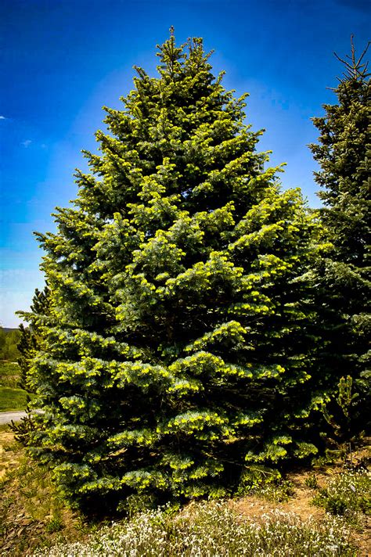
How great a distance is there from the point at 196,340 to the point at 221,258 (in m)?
1.90

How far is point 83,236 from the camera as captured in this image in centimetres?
760

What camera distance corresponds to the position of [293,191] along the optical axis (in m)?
7.25

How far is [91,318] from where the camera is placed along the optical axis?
23.5 feet

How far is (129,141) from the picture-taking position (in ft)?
28.5

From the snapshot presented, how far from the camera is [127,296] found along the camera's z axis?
642cm

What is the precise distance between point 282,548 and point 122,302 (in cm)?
540

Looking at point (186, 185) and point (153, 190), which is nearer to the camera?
point (153, 190)

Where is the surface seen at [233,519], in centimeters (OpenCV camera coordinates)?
(93, 466, 548)

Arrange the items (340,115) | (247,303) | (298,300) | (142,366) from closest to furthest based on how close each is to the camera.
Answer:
(142,366) < (247,303) < (298,300) < (340,115)

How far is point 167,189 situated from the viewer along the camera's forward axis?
306 inches

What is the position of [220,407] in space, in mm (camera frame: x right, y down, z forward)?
(828, 3061, 6754)

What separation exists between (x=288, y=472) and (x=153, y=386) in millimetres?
4615

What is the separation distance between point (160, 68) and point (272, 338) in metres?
9.17

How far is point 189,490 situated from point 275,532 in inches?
78.9

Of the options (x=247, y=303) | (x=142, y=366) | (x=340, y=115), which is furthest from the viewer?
(x=340, y=115)

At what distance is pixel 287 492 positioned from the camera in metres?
6.65

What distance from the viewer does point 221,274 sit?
630 cm

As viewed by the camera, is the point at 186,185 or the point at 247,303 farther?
the point at 186,185

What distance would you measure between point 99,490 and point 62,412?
2.07 m

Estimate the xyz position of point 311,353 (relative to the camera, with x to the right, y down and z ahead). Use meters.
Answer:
(3.40, 2.03, 7.70)

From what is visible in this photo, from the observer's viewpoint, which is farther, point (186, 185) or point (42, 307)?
point (42, 307)

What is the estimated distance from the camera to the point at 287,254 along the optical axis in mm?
7535
